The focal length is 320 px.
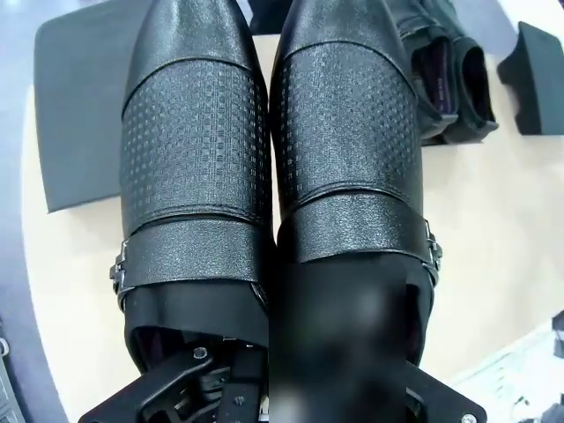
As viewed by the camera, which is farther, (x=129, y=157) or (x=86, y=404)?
(x=86, y=404)

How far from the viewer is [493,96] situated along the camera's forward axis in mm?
528

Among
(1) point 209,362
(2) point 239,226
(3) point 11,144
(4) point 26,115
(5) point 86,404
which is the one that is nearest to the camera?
(1) point 209,362

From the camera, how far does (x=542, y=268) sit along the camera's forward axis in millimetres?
500

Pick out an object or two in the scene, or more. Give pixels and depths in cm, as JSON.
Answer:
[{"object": "sleek shoes", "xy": [194, 159], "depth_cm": 12.3}]

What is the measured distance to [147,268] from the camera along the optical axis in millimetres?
111

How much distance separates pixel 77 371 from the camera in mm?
356

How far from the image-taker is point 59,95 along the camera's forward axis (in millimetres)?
310

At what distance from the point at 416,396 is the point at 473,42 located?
407mm

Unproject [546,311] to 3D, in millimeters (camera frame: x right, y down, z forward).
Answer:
(568, 203, 490)

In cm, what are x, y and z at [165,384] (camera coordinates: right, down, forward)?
(-3.7, 5.3, 8.7)

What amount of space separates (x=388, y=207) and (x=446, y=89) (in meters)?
0.283

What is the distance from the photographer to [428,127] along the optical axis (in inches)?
12.73

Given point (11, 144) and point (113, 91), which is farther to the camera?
point (11, 144)

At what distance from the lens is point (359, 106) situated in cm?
13.0

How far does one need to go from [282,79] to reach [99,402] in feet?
1.568

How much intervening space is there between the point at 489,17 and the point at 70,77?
96.0 cm

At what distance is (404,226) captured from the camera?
0.387ft
